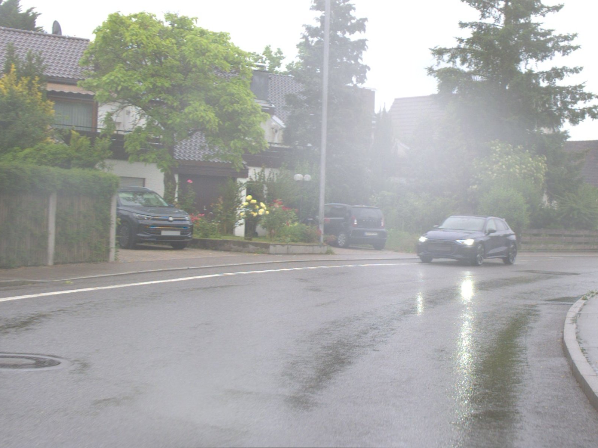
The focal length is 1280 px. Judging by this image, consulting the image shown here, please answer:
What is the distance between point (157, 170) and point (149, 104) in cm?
411

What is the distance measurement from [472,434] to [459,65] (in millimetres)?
50621

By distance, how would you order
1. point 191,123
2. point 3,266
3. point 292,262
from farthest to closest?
point 191,123 > point 292,262 > point 3,266

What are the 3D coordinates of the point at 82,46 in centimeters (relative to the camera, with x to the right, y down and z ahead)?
(-805, -657, 4755)

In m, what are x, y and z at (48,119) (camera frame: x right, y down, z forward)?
(-5.88, -2.43, 29.91)

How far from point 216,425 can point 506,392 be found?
2989 mm

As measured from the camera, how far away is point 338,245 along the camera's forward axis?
121ft

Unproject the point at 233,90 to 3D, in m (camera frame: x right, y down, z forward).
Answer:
(-1.98, -3.97, 38.40)

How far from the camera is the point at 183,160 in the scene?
38.5m

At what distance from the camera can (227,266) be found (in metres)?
27.7

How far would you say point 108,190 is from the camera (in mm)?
26870

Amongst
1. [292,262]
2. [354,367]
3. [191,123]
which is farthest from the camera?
[191,123]

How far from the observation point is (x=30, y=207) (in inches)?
948

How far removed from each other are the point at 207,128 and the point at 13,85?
10768mm

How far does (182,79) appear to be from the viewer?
37.3 metres

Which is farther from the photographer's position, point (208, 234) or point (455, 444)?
point (208, 234)

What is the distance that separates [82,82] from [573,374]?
114ft

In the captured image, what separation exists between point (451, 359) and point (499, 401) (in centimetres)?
263

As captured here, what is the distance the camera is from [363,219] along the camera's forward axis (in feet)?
135

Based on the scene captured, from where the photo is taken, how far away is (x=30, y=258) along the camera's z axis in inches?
952

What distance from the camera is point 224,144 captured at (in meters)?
40.2

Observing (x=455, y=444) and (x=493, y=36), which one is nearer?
(x=455, y=444)

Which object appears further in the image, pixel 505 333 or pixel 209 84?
pixel 209 84
